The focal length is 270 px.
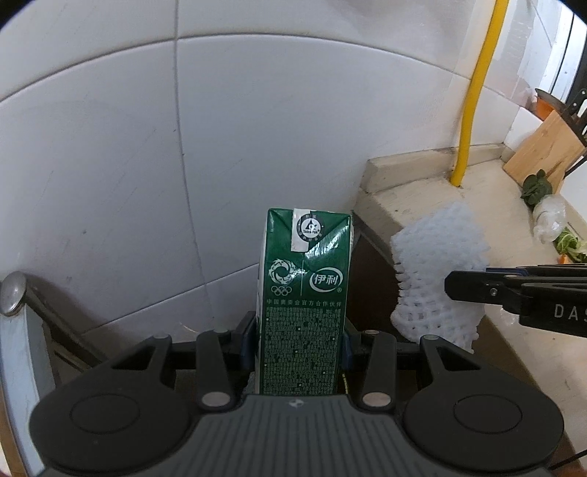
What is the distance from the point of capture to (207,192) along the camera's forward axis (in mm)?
212

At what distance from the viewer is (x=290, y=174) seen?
24.9 centimetres

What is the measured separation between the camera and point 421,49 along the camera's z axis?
0.661 feet

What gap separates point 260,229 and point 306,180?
0.069 metres

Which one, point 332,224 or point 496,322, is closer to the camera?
point 332,224

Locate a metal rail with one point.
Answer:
(14, 293)

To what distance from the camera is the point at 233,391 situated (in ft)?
0.210

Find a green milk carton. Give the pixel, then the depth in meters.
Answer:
(304, 293), 0.120 meters

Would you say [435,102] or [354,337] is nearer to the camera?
[354,337]

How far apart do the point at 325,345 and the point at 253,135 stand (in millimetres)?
161

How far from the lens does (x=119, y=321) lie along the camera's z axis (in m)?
0.254

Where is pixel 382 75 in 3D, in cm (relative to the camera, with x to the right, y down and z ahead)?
(8.4, -17.1, 21.0)

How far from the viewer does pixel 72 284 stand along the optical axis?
7.23 inches

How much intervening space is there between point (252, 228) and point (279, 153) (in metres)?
0.084

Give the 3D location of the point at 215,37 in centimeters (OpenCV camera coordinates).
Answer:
(-4.8, -13.3, 12.3)

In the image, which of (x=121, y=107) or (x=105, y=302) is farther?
(x=105, y=302)

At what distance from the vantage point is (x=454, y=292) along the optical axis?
0.143 metres

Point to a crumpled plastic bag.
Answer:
(548, 216)

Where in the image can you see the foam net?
(438, 272)

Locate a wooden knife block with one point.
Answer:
[543, 150]

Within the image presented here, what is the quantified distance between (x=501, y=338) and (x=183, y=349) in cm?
28.2

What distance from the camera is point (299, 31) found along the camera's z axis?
14.4 centimetres
